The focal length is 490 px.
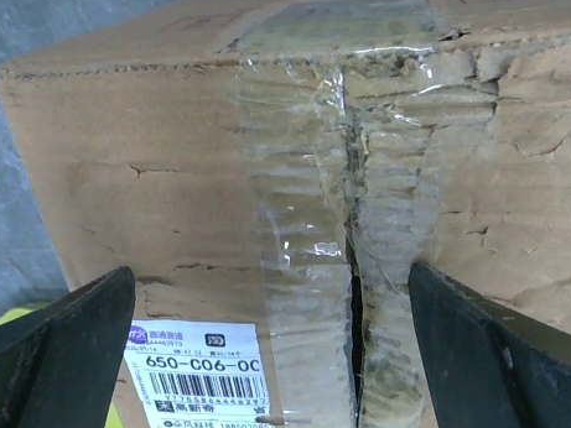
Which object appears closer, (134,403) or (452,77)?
(452,77)

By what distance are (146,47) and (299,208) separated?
0.191ft

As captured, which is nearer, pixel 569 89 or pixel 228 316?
pixel 569 89

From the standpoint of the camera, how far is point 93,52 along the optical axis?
12.8 centimetres

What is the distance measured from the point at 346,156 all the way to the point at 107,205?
7.0 cm

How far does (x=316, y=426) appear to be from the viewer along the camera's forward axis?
170 millimetres

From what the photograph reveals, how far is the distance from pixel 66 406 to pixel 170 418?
0.087 metres

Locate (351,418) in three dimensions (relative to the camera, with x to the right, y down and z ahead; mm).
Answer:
(23, 71, 167)

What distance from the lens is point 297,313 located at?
0.481 feet

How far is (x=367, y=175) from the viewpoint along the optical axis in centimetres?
12.3

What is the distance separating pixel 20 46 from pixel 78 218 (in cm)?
23.8

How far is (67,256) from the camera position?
150 mm

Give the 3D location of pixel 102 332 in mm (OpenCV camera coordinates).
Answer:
(-46, 30, 121)

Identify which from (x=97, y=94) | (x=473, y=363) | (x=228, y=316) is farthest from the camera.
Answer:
(x=228, y=316)

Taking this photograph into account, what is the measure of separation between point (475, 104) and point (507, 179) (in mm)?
22

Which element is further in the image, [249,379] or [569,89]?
[249,379]

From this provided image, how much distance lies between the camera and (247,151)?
12.3 centimetres

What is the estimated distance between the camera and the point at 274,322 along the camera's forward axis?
0.490 ft

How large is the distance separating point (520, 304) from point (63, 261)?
138 mm

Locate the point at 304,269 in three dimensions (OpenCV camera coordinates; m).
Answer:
(0.005, 0.016, 0.139)

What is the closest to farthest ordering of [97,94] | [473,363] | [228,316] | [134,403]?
[473,363]
[97,94]
[228,316]
[134,403]

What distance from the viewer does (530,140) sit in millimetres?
113

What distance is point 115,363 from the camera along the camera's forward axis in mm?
130
